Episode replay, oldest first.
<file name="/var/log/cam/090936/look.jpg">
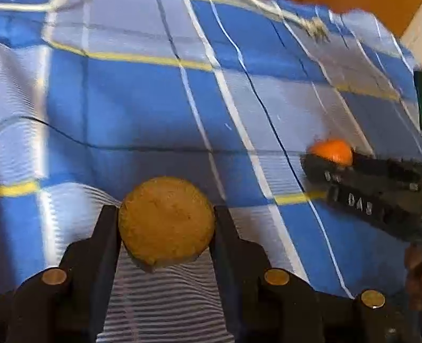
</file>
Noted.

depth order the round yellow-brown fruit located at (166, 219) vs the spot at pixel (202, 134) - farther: the spot at pixel (202, 134)
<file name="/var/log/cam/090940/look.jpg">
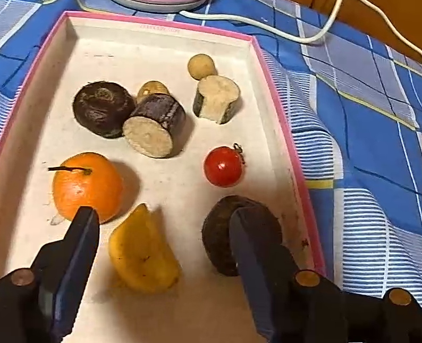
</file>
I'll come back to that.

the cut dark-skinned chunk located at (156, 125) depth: 19.3 centimeters
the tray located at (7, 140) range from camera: 16.7 centimeters
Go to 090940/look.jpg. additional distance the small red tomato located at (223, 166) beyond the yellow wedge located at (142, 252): 5.1 centimeters
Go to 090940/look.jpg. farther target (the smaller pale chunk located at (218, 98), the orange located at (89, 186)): the smaller pale chunk
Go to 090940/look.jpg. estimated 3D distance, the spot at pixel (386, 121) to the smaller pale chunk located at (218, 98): 22.9 centimeters
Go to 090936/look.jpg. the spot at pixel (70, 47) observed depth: 25.9 centimeters
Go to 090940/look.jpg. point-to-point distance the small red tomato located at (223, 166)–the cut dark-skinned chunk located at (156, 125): 4.9 centimeters
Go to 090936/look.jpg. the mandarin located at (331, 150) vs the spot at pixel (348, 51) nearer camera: the mandarin located at (331, 150)
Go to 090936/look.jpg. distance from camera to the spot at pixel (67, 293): 7.3 centimeters
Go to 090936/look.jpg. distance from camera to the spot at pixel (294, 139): 30.4 centimeters
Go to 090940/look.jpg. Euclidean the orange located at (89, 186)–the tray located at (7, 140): 6.5 centimeters
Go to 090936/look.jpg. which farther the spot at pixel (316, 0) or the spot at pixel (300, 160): the spot at pixel (316, 0)
